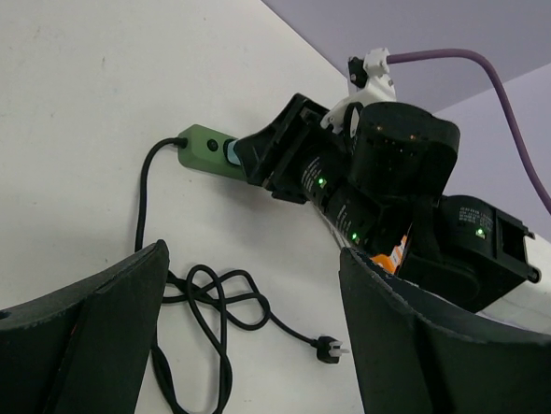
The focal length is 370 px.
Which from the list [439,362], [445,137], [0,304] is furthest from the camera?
[0,304]

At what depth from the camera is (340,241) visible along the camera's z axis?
64.4cm

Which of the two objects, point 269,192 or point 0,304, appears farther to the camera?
point 269,192

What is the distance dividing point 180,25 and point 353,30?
15.50 inches

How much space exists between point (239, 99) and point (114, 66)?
195mm

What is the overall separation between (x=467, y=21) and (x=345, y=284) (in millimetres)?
790

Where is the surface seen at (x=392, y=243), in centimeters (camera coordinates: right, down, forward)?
(9.5, 3.0, 29.9)

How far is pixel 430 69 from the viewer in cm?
84.8

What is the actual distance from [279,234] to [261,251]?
0.166 feet

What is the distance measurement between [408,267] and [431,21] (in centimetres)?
64.3

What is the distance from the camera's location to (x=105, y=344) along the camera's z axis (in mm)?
91

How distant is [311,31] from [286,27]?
2.44 inches

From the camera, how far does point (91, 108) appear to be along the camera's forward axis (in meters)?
0.375

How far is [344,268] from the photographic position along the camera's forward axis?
0.143 metres

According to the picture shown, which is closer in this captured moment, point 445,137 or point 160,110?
point 445,137

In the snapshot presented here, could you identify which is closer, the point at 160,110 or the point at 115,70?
the point at 115,70

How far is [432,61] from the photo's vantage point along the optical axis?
0.823 metres

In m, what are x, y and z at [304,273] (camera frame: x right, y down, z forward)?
(0.045, 0.101, 0.559)

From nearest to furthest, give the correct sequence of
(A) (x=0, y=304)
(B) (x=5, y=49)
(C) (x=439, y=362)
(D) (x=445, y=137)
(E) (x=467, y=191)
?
(C) (x=439, y=362), (D) (x=445, y=137), (A) (x=0, y=304), (B) (x=5, y=49), (E) (x=467, y=191)

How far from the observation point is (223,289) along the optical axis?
1.433 feet

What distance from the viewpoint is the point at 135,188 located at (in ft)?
1.276

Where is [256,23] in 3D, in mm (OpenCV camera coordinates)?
(-34, -322, 642)

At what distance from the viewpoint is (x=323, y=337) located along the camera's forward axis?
1.776 feet
